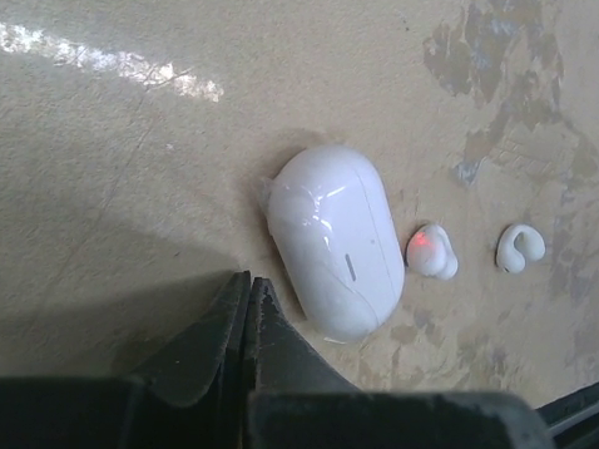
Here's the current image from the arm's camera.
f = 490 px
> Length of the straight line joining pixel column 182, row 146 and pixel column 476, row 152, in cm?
15
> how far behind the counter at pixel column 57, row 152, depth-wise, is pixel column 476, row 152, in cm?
12
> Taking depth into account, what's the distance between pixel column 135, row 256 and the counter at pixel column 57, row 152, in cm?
3
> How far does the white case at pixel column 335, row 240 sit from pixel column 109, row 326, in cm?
7
